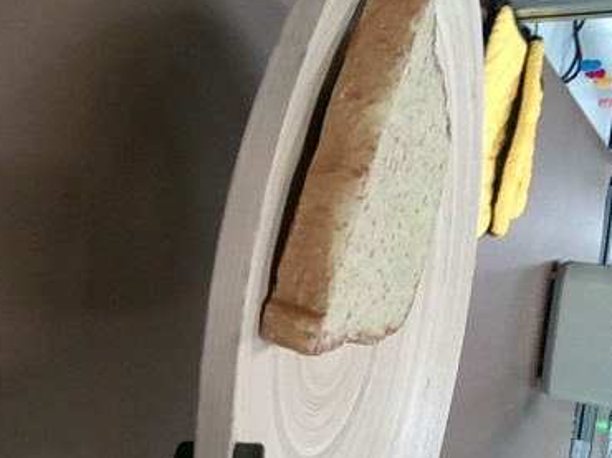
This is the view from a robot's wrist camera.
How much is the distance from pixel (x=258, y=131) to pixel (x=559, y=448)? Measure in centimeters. 162.7
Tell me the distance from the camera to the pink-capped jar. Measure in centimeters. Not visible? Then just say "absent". absent
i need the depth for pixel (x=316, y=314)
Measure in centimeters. 17.6
